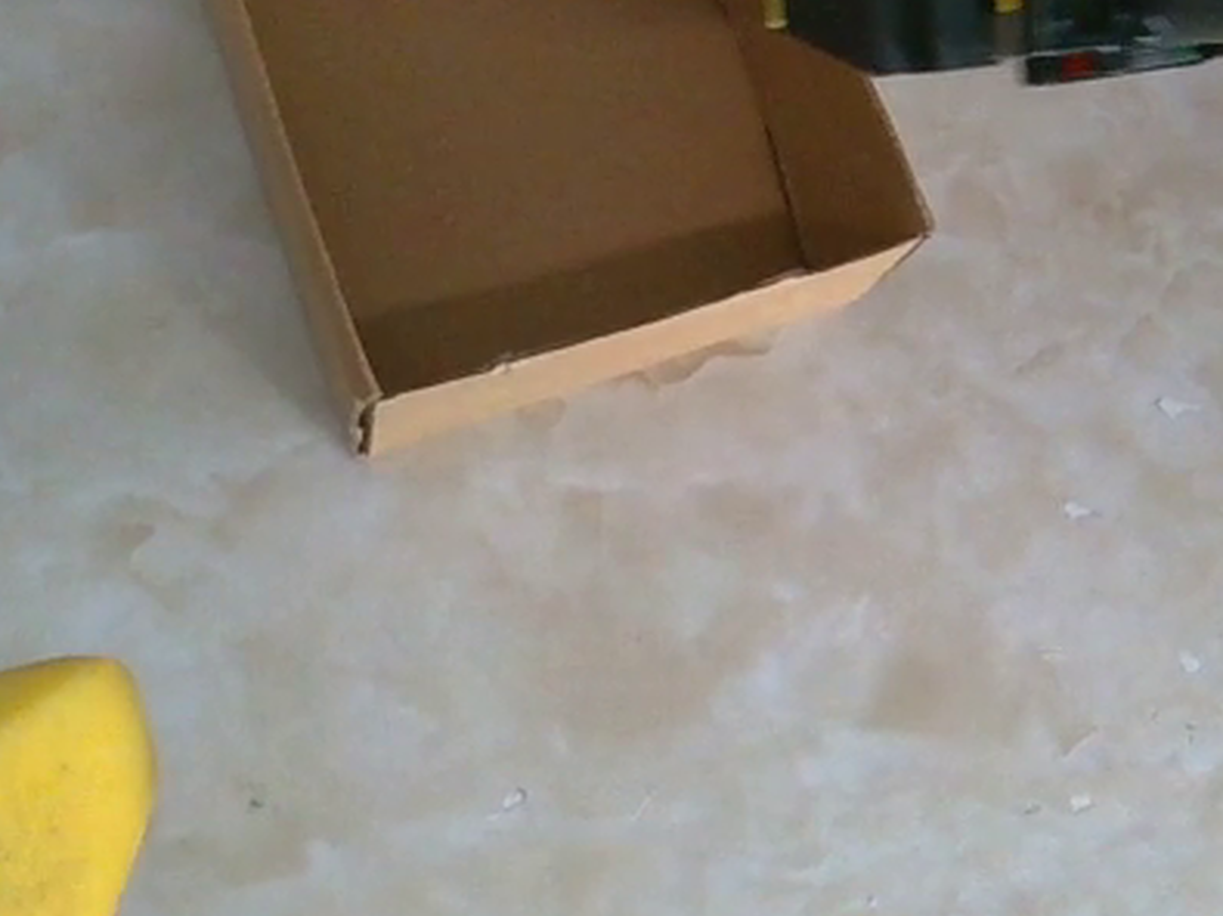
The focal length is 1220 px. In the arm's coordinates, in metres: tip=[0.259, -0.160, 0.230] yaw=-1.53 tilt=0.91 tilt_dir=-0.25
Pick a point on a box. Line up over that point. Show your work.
Box: at (518, 106)
Where the gripper would land: (430, 780)
Error right in the picture ~ 0.006 m
Error up in the picture ~ 0.181 m
Picture right, in the arm's axes = (cos(yaw), sin(yaw)) = (cos(-1.53), sin(-1.53)) = (0.041, -0.999)
Picture up, in the arm's axes = (-sin(yaw), cos(yaw)) = (0.999, 0.041)
Move = error right * picture right + error up * picture up = 0.006 * (0.041, -0.999) + 0.181 * (0.999, 0.041) = (0.181, 0.001) m
New position = tip + move = (0.259, -0.160) + (0.181, 0.001) = (0.440, -0.159) m
Length of the move = sqrt(0.181**2 + 0.001**2) = 0.181 m
Lined up before the move (within 0.02 m)? 0.181 >= 0.02, so no
